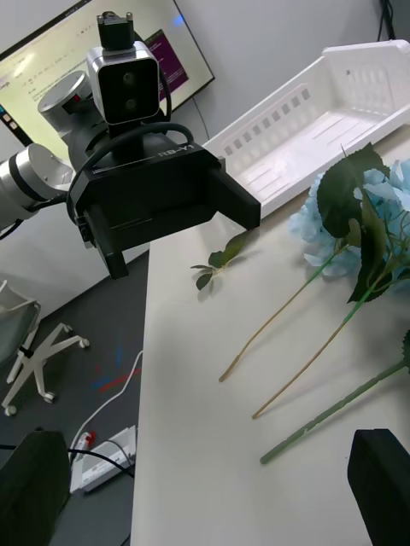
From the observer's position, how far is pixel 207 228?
0.716 meters

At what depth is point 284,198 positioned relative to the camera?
0.565 metres

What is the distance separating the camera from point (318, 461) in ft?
0.935

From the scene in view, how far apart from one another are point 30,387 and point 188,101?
7.154 feet

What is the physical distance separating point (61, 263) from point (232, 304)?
2.434 metres

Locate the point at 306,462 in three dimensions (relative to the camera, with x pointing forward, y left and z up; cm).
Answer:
(28.9, -9.2, -16.4)

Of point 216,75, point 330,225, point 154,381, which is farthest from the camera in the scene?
point 216,75

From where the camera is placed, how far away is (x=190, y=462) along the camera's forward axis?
1.158 ft

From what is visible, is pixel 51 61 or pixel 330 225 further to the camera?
pixel 51 61

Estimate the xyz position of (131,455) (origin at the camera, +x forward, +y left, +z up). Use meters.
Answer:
(1.315, 0.274, -0.715)

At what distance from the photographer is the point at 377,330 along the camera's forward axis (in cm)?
33.6

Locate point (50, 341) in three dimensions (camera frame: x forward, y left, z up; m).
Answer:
(2.398, 1.075, -0.486)

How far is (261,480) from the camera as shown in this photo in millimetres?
300

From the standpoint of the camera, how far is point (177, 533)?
1.017ft

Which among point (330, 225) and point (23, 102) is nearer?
point (330, 225)

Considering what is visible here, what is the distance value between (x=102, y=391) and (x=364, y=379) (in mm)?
1736

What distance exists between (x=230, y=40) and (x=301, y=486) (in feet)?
7.434

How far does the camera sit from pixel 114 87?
0.218m

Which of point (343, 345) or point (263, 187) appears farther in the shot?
point (263, 187)

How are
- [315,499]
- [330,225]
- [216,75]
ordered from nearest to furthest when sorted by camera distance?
[315,499]
[330,225]
[216,75]

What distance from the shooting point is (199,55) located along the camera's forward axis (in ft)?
6.057

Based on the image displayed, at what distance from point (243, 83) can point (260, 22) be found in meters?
0.316

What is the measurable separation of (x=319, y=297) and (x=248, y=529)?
0.251 m
